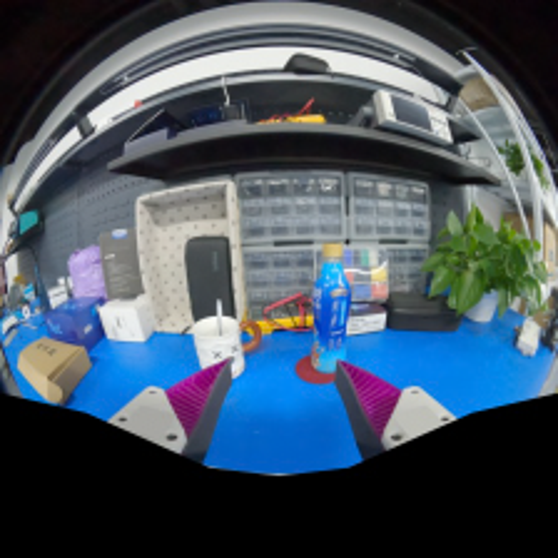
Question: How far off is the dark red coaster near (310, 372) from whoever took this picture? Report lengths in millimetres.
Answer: That's 359 millimetres.

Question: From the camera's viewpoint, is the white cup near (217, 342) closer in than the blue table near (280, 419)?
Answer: No

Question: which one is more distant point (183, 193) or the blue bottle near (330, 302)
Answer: I'd go with point (183, 193).

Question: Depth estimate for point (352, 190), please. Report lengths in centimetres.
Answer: Estimated at 51.4 centimetres.

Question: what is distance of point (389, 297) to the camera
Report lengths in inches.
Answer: Somewhere near 19.5 inches.

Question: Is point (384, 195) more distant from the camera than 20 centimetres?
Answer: Yes

